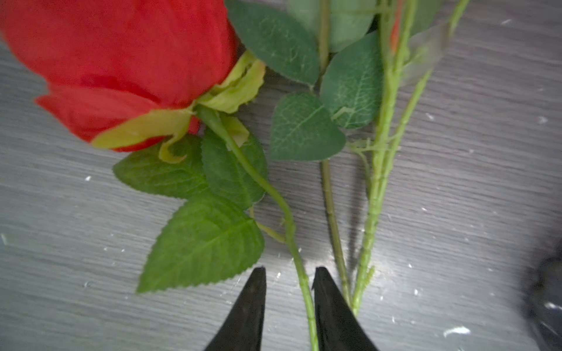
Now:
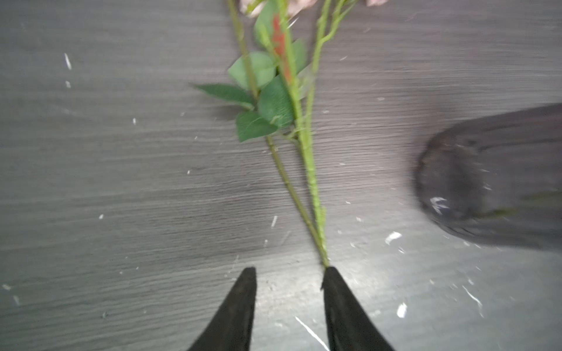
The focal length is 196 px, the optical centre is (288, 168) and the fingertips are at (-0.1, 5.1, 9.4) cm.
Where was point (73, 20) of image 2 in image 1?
out of view
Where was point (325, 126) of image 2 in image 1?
[422, 142]
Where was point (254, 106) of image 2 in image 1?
[315, 81]
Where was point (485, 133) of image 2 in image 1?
out of view
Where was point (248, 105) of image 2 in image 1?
[305, 81]
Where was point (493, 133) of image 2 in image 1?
out of view
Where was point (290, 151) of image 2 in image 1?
[349, 166]
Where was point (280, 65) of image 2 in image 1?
[384, 12]
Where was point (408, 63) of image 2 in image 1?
out of view
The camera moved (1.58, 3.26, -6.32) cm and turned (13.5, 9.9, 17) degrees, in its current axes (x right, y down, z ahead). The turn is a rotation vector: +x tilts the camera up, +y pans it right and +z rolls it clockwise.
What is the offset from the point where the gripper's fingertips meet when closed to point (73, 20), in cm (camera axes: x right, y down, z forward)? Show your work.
Match in image 1: out of view, so can't triangulate
Depth by eye ≈ 16.3 cm
Right of the camera ≈ -18.0 cm
Down from the camera ≈ -11.4 cm
Offset = (right, down, depth) − fingertips = (-18.0, -11.4, 16.3) − (-0.1, 5.1, 9.4) = (-17.9, -16.5, 6.9) cm
If I closed now, would that point be between the fingertips? no
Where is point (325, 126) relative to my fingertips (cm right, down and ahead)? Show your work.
Match in image 1: (422, 142)
Lens distortion: small
Without the rotation = (422, 142) rotated by (-13.5, -9.9, -17) degrees = (370, 159)
Shift in x = 370 − 325 = 45 px
Pixels from centre = 370 − 288 = 82 px
Depth = (focal length × move right − pixels from centre × move ahead) / shift = (196 × 1.58 − 82 × (-6.32)) / 45 = (309.68 − (-518.24)) / 45 = 827.92 / 45 = 18.4 cm
Right of the camera ≈ 3.5 cm
Down from the camera ≈ -3.7 cm
Offset = (right, down, depth) − fingertips = (3.5, -3.7, 18.4) − (-0.1, 5.1, 9.4) = (3.6, -8.8, 9.0) cm
If I closed now, would that point be between the fingertips? no
